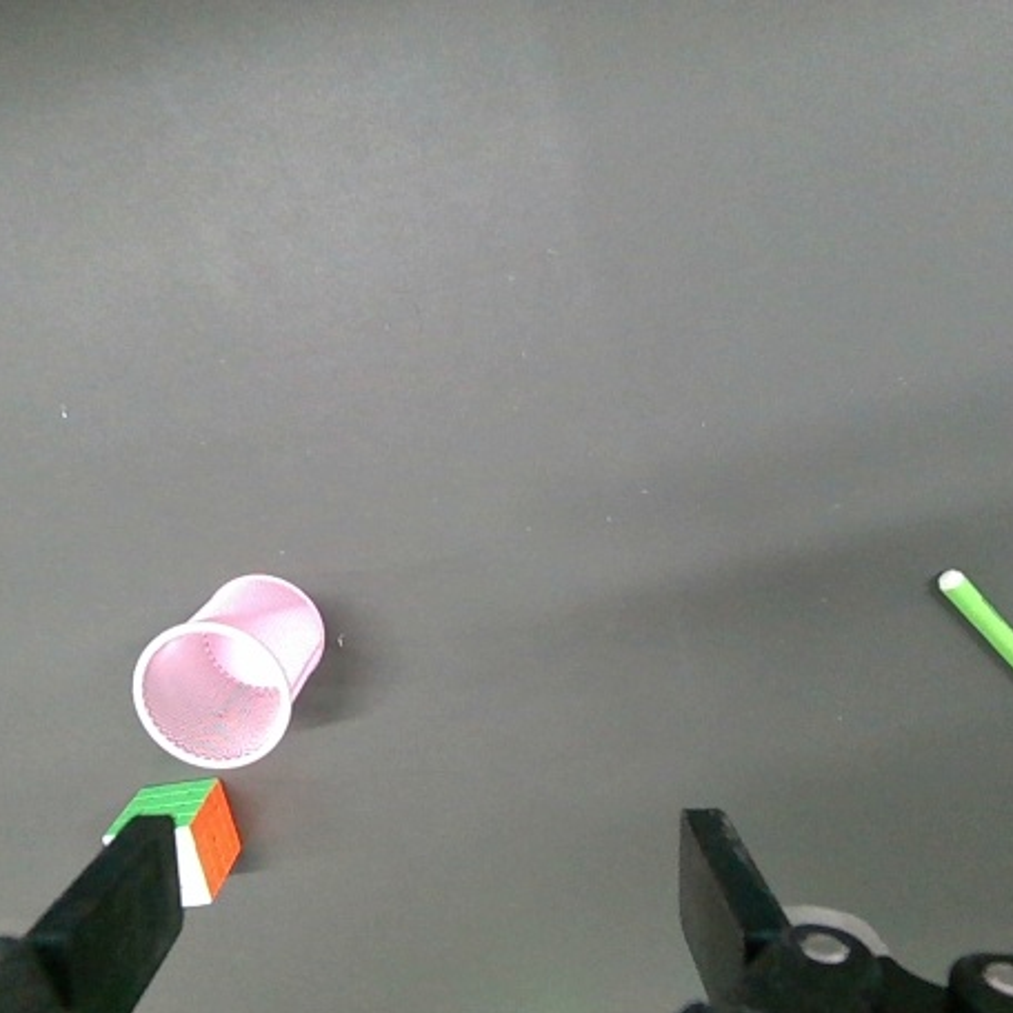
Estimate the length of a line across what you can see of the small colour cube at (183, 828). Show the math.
Actual size ≈ 8.3 cm
Edge pixels: (139, 793), (231, 867)
Apparent size = √((231 − 139)² + (867 − 793)²) = 118 px
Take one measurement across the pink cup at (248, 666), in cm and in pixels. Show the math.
Actual size ≈ 13.1 cm
Edge pixels: (153, 739), (319, 613)
Apparent size = √((319 − 153)² + (739 − 613)²) = 208 px
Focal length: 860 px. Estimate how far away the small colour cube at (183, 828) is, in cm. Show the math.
Distance = focal length × actual size / apparent size = 860 × 8.3 / 118 = 60.5 cm
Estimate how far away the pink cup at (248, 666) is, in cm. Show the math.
Distance = focal length × actual size / apparent size = 860 × 13.1 / 208 = 54.2 cm
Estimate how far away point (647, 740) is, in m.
0.577
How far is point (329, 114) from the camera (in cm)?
48.2
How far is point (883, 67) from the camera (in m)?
0.457
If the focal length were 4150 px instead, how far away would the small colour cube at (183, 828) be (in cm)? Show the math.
Distance = focal length × actual size / apparent size = 4150 × 8.3 / 118 = 291.9 cm
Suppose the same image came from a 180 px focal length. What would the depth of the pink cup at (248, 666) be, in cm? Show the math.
Distance = focal length × actual size / apparent size = 180 × 13.1 / 208 = 11.3 cm
